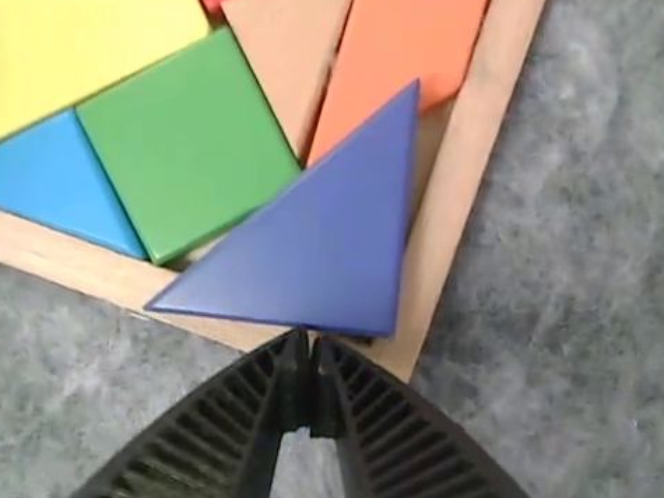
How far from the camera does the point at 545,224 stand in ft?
0.43

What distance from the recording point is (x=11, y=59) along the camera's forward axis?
5.25 inches

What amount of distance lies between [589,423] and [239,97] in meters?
0.10

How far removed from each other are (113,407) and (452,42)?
106 mm

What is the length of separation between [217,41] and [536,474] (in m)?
0.11

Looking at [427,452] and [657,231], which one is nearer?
[427,452]

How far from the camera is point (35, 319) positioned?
0.471 ft

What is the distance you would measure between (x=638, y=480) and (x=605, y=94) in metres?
0.08

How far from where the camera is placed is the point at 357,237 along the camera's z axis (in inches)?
4.78

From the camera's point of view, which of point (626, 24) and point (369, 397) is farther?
point (626, 24)

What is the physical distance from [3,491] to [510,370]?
4.55 inches

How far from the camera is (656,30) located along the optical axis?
0.424 feet

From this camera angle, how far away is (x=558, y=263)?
0.13 meters

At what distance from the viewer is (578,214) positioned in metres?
0.13

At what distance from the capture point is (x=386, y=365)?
5.04 inches

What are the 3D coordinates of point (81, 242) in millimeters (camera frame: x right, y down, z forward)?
(-52, -1, 133)

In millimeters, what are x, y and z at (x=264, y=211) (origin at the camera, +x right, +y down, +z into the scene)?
(-13, -7, 123)

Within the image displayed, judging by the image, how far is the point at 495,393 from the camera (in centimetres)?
13.4

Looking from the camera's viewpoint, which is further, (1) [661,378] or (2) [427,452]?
(1) [661,378]

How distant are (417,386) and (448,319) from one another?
0.62 inches

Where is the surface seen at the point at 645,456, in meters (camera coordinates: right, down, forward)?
(0.064, 0.043, 0.131)
